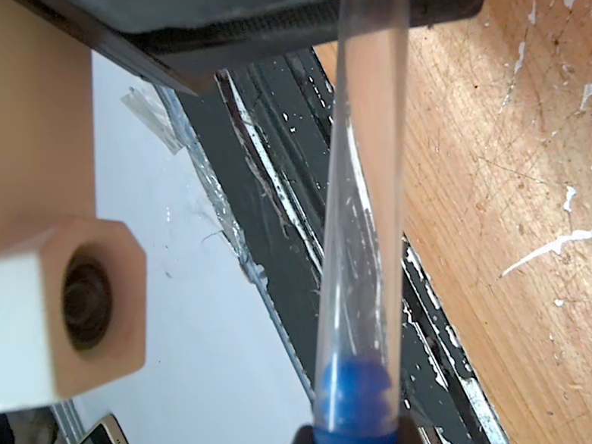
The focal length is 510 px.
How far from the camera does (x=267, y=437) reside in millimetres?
391

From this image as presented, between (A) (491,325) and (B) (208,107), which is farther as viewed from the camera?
(B) (208,107)

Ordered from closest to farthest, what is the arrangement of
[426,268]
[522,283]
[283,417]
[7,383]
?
[7,383] → [522,283] → [426,268] → [283,417]

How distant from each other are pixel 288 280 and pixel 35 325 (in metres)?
0.242

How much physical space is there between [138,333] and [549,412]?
0.202m

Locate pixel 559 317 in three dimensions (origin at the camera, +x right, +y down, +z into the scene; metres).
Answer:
(0.117, 0.039, 0.218)

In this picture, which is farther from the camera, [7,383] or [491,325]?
[491,325]

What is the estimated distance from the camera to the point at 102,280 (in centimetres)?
10.8

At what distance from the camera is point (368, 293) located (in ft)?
0.295

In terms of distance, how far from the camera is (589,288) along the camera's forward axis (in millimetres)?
206

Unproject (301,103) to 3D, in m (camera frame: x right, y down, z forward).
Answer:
(0.004, -0.064, 0.286)

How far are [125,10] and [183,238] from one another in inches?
12.11

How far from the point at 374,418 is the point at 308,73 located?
0.216m

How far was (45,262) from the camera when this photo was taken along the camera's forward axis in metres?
0.094

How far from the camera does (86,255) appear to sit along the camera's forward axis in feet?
0.338

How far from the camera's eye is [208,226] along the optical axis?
1.221 ft

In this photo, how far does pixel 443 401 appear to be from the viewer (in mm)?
279

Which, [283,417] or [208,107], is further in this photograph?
[283,417]

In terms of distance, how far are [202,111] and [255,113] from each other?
47 mm

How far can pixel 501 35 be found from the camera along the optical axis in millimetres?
199

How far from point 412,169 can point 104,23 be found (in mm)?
174

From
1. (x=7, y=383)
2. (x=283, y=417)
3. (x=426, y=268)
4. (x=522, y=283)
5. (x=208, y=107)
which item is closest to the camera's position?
(x=7, y=383)

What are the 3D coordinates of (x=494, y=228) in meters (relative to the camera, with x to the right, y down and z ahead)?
(0.092, 0.002, 0.227)
